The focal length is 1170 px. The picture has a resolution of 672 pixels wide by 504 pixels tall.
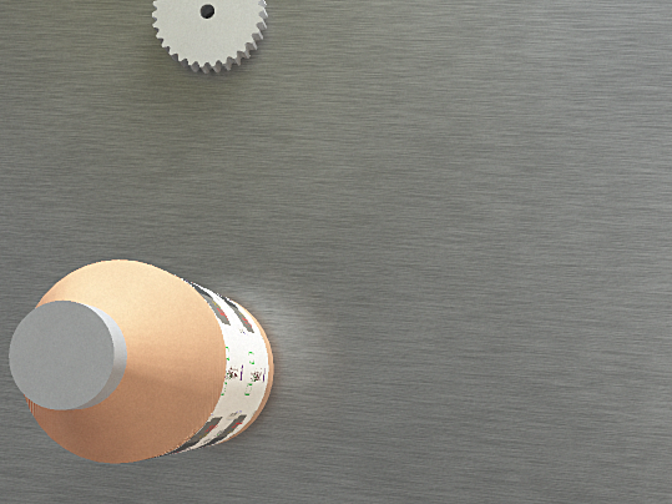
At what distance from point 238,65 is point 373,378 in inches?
5.78

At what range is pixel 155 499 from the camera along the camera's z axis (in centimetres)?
48.7

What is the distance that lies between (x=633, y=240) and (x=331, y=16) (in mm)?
158

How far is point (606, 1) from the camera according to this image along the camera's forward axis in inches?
19.47

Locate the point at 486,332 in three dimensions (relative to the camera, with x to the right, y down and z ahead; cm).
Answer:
(6.2, 3.3, 48.3)

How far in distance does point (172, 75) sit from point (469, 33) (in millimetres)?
129

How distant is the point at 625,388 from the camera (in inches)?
18.70

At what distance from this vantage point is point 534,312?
1.581ft

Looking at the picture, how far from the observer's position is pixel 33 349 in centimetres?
31.7

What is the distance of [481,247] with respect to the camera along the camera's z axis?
19.18 inches

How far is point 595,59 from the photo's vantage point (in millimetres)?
492

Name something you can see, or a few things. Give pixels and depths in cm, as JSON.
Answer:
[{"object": "bottle", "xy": [140, 363], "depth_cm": 33.9}]

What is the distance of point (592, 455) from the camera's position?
1.551 feet

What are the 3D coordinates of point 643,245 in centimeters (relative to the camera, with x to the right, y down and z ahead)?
(12.5, -0.3, 48.1)
